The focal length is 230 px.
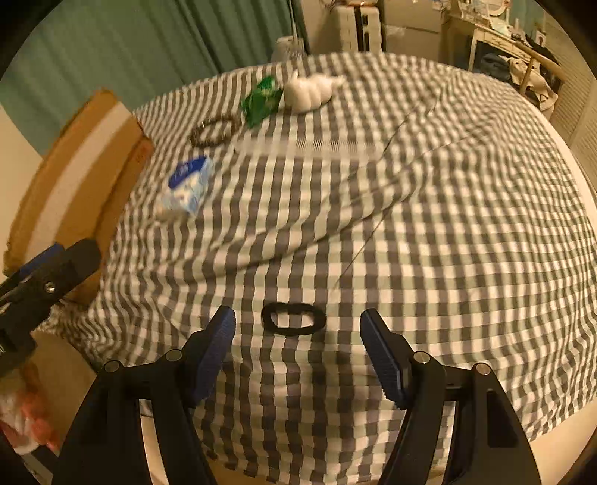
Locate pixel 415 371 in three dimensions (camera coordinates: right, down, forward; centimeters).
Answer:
(3.8, 4.0, 6.1)

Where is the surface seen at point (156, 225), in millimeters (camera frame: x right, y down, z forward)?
(-161, -28, 225)

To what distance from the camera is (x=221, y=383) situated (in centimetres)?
14.7

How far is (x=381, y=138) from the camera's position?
0.704 ft

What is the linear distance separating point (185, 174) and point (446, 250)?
26.6 cm

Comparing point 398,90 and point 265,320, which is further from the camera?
point 398,90

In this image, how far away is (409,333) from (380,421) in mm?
65

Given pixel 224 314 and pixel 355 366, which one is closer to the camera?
pixel 224 314

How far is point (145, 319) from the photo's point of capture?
0.181m

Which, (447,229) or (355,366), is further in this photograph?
(447,229)

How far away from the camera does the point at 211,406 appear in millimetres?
139

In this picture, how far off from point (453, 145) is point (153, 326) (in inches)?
14.09

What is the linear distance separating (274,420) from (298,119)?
0.301 m

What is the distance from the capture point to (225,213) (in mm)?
209

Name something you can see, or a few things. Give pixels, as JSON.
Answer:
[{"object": "black hair tie", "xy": [293, 319]}]

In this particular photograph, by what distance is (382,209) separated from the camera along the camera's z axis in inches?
7.10

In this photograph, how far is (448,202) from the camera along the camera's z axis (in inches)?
6.74

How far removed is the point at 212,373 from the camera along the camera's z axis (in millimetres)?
73
